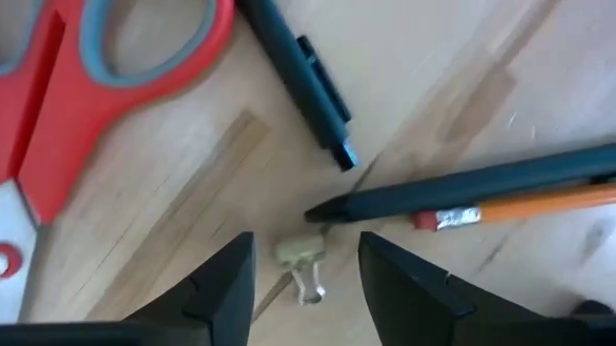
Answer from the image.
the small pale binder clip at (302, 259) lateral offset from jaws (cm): left 0.4
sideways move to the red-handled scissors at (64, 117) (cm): left 7.1
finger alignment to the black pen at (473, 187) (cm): right 5.0 / up 1.8
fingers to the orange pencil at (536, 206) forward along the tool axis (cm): 0.9
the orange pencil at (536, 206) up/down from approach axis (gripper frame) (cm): up 1.1
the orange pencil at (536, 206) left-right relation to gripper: right
